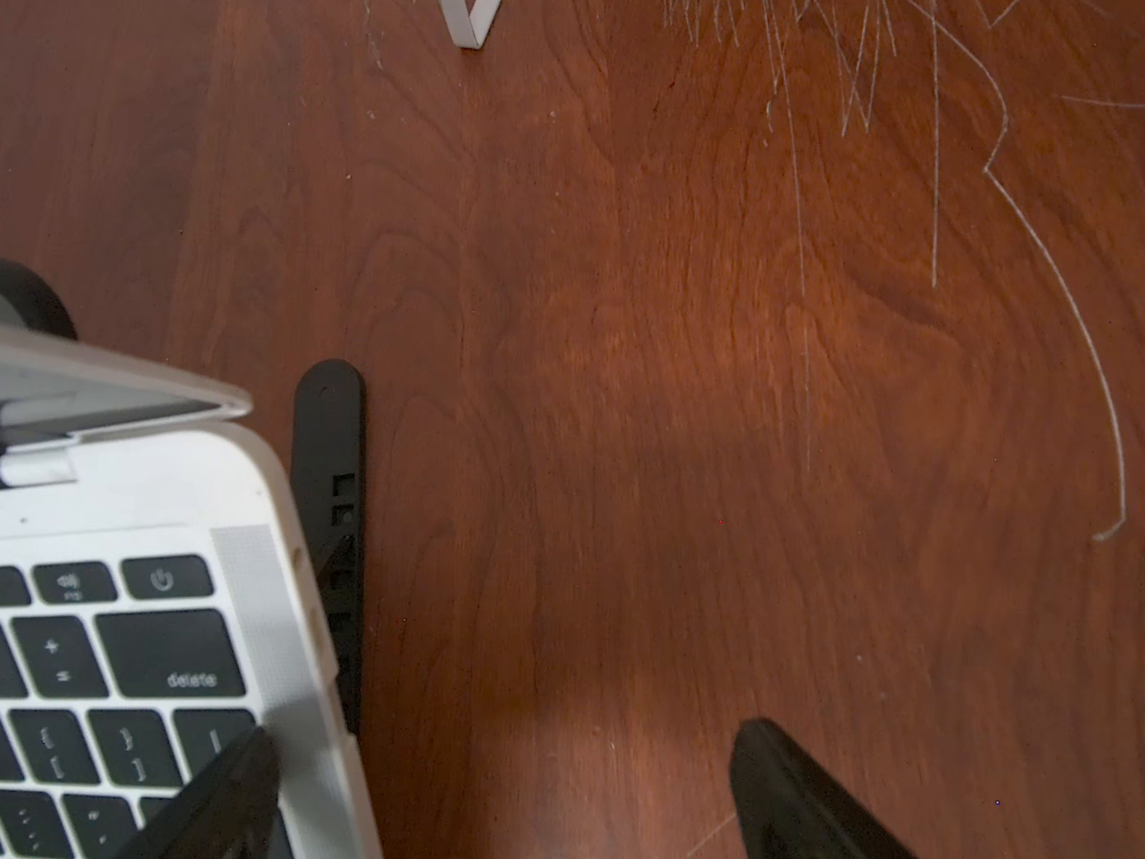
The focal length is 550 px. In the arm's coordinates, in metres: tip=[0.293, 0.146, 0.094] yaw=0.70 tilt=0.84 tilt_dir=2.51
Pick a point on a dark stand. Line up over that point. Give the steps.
Dark stand: at (332, 487)
Spot straight below the gripper: (585, 710)
Gap right in the image ≈ -0.093 m
Gap up in the image ≈ 0.072 m
Image right, in the arm's axes = (cos(yaw), sin(yaw)) = (cos(0.70), sin(0.70)) = (0.765, 0.644)
Image up, in the arm's axes = (-sin(yaw), cos(yaw)) = (-0.644, 0.765)
Move = gap right × image right + gap up × image up = -0.093 × (0.765, 0.644) + 0.072 × (-0.644, 0.765) = (-0.118, -0.005) m
Target = tip + move = (0.293, 0.146) + (-0.118, -0.005) = (0.175, 0.141) m
Distance to move = √((-0.118)² + (-0.005)²) = 0.118 m
Lined up to begin with (within 0.02 m)? 0.118 ≥ 0.02, so no
